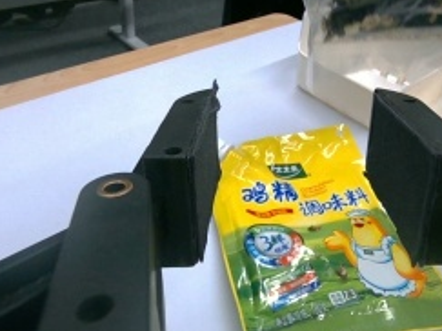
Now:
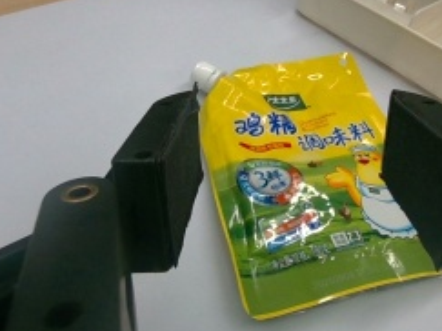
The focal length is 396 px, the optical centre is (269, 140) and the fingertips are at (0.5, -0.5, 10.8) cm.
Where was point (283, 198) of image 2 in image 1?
[285, 260]
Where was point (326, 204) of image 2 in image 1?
[325, 265]
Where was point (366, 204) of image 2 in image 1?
[361, 265]
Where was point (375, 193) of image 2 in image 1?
[370, 255]
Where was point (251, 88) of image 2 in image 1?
[257, 159]
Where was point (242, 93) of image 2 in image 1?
[249, 164]
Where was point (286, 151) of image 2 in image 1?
[288, 217]
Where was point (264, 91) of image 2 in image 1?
[268, 162]
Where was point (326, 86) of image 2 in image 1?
[325, 155]
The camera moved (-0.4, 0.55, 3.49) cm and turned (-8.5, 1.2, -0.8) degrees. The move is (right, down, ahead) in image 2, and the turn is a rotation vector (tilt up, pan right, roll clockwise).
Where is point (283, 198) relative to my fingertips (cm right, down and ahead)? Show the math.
Match in image 1: (285, 260)
Lens distortion: small
Corrected for the turn = (285, 260) rotated by (8.5, -1.2, 0.8) degrees = (275, 198)
Disparity in x = 275 - 283 = -8 px, too small to triangulate
Depth by eye: about 23.7 cm
Right of the camera = (x - centre x) * depth / focal length = (283 - 269) * 23.7 / 396 = 0.8 cm
Down from the camera = (y - centre y) * depth / focal length = (198 - 140) * 23.7 / 396 = 3.5 cm
Offset = (right, down, depth) - fingertips = (0.8, 3.5, 23.7) - (0.5, -0.5, 10.8) = (0.3, 4.0, 12.9) cm
Would closing now pinch that exact spot? no
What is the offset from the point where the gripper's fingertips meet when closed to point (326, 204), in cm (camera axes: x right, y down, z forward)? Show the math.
Match in image 1: (325, 265)
Lens distortion: small
Corrected for the turn = (325, 265) rotated by (8.5, -1.2, 0.8) degrees = (313, 203)
Disparity in x = 313 - 326 = -13 px
Pixels from centre = 313 - 269 = 44 px
Depth = (focal length * move right - pixels from centre * move ahead) / disparity = (396 * (-0.4) - 44 * 3.49) / (-13) = (-158.4 - 153.56) / (-13) = -311.96 / (-13) = 24.0 cm
Right of the camera = (x - centre x) * depth / focal length = (326 - 269) * 24.0 / 396 = 3.5 cm
Down from the camera = (y - centre y) * depth / focal length = (204 - 140) * 24.0 / 396 = 3.9 cm
Offset = (right, down, depth) - fingertips = (3.5, 3.9, 24.0) - (0.5, -0.5, 10.8) = (3.0, 4.4, 13.2) cm
Would closing now pinch that exact spot? no
